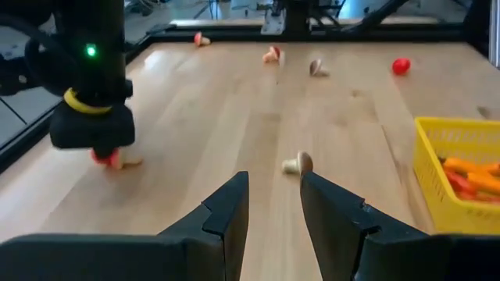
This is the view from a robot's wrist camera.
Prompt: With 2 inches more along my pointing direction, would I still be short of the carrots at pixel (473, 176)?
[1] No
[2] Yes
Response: 2

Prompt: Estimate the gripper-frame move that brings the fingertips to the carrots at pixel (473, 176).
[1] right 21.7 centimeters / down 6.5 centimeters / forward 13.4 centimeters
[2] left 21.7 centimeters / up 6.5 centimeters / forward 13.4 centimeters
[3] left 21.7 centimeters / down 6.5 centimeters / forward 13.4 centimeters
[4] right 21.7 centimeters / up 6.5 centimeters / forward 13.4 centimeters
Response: 1

